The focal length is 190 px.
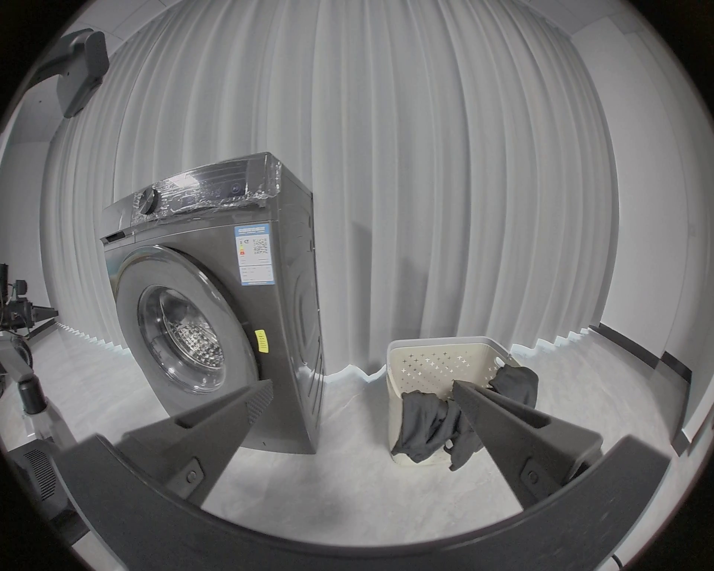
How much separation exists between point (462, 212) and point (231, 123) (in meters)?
1.070

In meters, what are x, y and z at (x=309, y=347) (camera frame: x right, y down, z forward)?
(-0.144, 0.185, 0.553)

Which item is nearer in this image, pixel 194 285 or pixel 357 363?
pixel 194 285

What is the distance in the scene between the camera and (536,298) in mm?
862

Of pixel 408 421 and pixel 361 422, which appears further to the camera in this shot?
pixel 361 422

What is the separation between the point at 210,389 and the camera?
40.3 centimetres

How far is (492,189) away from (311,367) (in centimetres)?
103.4

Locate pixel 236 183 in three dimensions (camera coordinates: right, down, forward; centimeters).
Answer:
(-21.1, -17.8, 28.1)

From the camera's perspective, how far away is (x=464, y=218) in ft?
2.377

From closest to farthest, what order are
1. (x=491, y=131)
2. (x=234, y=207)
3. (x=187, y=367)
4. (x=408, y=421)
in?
(x=234, y=207), (x=408, y=421), (x=187, y=367), (x=491, y=131)

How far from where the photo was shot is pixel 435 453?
43.3cm

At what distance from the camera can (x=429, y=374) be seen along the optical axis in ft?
2.080

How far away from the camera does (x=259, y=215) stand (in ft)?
0.998

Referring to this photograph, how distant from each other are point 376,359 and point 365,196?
0.732m

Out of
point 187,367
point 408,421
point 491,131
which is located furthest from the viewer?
point 491,131

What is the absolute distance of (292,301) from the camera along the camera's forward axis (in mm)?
421

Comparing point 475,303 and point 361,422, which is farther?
point 475,303

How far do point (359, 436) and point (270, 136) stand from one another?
1207mm

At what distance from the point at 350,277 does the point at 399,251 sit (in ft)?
0.794

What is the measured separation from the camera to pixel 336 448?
1.799 feet

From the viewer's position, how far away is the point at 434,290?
79.1cm

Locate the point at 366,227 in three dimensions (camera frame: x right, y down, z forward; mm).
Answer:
(34, -221, 724)

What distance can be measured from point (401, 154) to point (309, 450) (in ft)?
3.718
